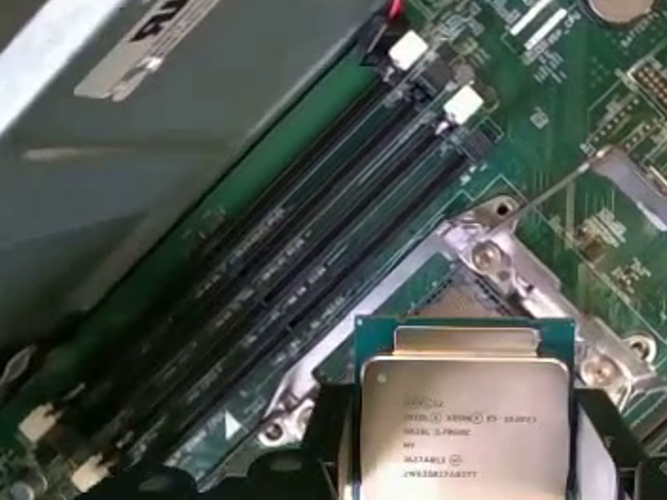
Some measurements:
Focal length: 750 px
Operator: Has the spot at pixel (304, 275) got more than 130 mm of space between it and the camera? Return a boolean.
Robot: true
Operator: farther from camera: the spot at pixel (378, 286) than the spot at pixel (306, 472)? Return a boolean.
Robot: true
Operator: So how far is the spot at pixel (304, 275) from the spot at pixel (378, 286)? Give it in mm.
Robot: 22 mm
Operator: For the log: distance between the spot at pixel (141, 165) and the spot at pixel (351, 266)? Give it in mm.
Robot: 76 mm
Operator: Depth estimate for the spot at pixel (72, 266), please. Give it in mm.
Robot: 190 mm
Operator: The spot at pixel (351, 266) or the spot at pixel (141, 165), farther from camera?
Robot: the spot at pixel (351, 266)
Operator: Distance of the spot at pixel (429, 288) from the lens? Give it in mm.
Robot: 216 mm
